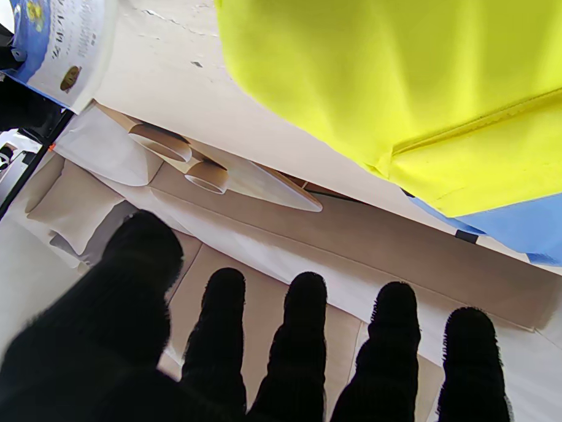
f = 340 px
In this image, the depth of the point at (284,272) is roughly 24.0in.
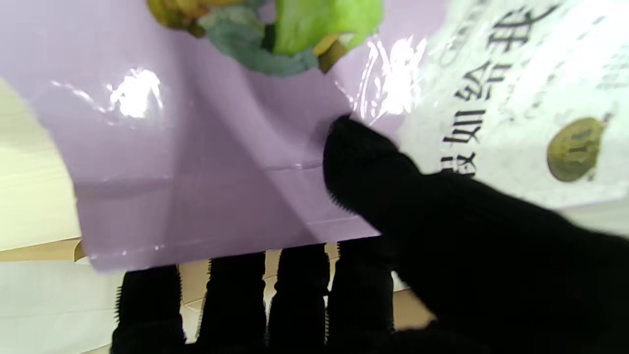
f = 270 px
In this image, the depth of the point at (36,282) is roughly 15.1in.
